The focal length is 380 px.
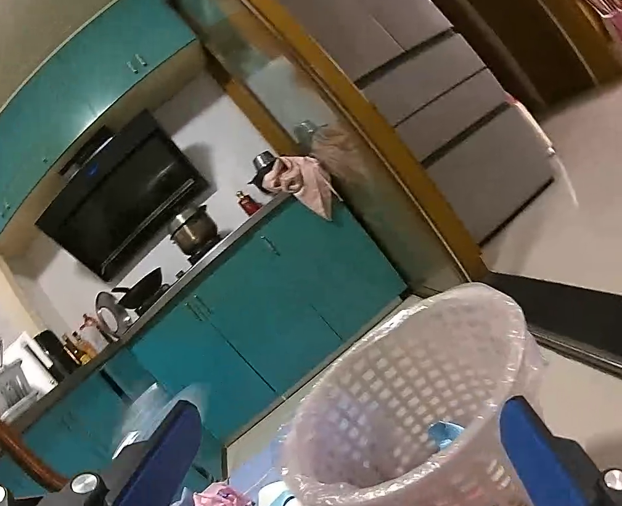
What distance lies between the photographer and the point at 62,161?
177.8 cm

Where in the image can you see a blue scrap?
(446, 434)

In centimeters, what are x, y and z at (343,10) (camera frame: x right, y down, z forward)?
(12.0, -121.5, 160.8)

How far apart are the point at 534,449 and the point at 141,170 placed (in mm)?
2209

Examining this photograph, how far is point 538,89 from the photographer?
11.523 ft

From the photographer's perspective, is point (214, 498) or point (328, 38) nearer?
point (214, 498)

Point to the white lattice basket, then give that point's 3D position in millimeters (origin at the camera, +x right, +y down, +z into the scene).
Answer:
(415, 390), at (139, 185, 474)

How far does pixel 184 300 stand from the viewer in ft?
5.716

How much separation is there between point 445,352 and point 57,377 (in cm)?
141.3

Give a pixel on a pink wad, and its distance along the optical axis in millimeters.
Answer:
[224, 501], 375 millimeters

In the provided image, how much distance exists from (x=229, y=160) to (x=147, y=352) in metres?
1.220

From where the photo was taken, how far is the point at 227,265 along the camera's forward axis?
176.0 cm

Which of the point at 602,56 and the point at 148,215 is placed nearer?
the point at 148,215

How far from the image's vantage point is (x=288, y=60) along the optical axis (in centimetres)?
111.4

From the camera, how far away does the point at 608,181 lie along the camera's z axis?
131.0 cm

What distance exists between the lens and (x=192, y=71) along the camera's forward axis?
212.0 centimetres

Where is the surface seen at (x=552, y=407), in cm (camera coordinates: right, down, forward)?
(53.0, 33.2, 66.2)

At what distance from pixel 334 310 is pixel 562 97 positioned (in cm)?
368.6

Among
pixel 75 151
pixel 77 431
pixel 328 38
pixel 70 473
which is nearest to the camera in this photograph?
pixel 70 473

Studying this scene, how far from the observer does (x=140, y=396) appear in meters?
1.454
